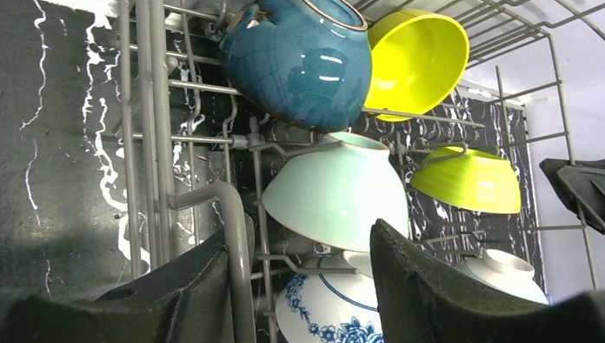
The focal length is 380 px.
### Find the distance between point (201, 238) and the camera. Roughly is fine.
Approximately 30 cm

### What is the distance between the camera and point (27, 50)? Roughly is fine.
Approximately 25 cm

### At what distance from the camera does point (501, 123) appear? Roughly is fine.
Approximately 65 cm

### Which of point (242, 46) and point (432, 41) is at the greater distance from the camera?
Point (432, 41)

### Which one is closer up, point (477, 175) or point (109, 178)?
Point (109, 178)

